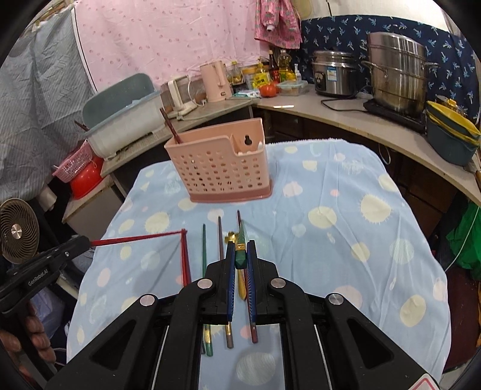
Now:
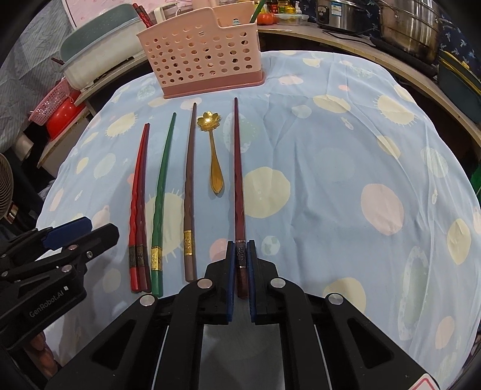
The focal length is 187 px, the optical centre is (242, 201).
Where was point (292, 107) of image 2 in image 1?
[292, 226]
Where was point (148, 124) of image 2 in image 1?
[184, 231]
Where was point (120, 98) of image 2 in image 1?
[148, 187]
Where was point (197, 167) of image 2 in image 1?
hidden
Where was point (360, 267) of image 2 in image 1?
hidden
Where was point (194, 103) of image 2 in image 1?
[219, 217]
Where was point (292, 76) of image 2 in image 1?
[293, 184]
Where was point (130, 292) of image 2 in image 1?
hidden
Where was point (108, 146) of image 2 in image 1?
[149, 242]
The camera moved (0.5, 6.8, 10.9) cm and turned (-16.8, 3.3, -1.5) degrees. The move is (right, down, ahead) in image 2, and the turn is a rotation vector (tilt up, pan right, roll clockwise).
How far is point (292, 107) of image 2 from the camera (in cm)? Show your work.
Match in image 1: (292, 226)
Lens distortion: too large to triangulate
Depth by eye ≈ 20.3 cm
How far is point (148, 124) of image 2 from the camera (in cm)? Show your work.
Match in image 1: (184, 231)
Lens distortion: too large to triangulate
Depth by eye ≈ 24.3 cm
